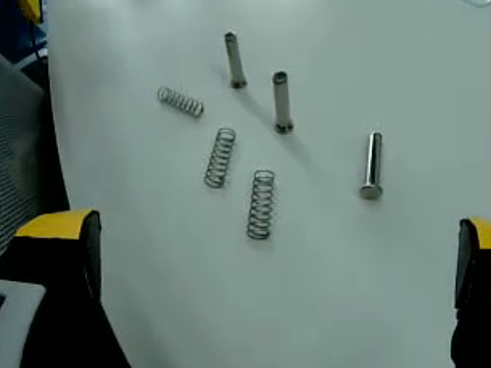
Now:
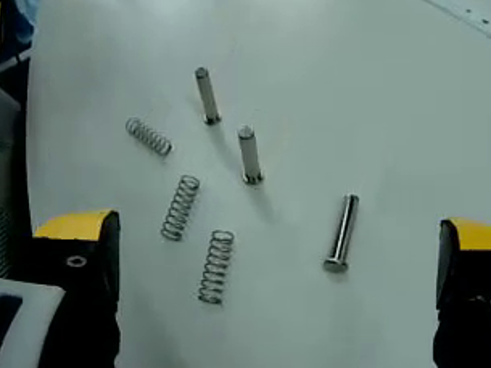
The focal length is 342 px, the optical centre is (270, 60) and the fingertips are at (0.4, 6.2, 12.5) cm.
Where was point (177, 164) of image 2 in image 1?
[211, 123]
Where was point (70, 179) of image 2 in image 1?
[102, 145]
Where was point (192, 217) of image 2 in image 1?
[231, 166]
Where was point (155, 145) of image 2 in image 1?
[188, 108]
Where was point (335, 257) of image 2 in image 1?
[370, 184]
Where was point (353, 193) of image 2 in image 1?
[376, 131]
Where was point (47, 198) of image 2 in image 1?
[79, 165]
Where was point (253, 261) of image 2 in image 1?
[292, 198]
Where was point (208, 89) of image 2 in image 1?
[236, 53]
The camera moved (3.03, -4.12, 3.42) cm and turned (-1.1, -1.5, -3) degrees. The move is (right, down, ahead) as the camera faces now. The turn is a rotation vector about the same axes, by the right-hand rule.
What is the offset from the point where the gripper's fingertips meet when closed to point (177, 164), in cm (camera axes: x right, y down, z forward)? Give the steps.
In image 1: (211, 123)
Lens distortion: too large to triangulate
Depth ≈ 27.5 cm
Right of the camera ≈ -7.9 cm
Down from the camera ≈ 8.9 cm
From the fingertips = (right, down, depth) − fingertips = (-7.9, 8.9, 27.5) − (0.4, 6.2, 12.5) = (-8.3, 2.7, 15.0) cm
Would the fingertips close on that exact spot? no
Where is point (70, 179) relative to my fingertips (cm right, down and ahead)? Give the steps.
In image 1: (102, 145)
Lens distortion: too large to triangulate
Depth ≈ 25.8 cm
Right of the camera ≈ -18.1 cm
Down from the camera ≈ 10.7 cm
From the fingertips = (right, down, depth) − fingertips = (-18.1, 10.7, 25.8) − (0.4, 6.2, 12.5) = (-18.5, 4.5, 13.3) cm
Would the fingertips close on that exact spot? no
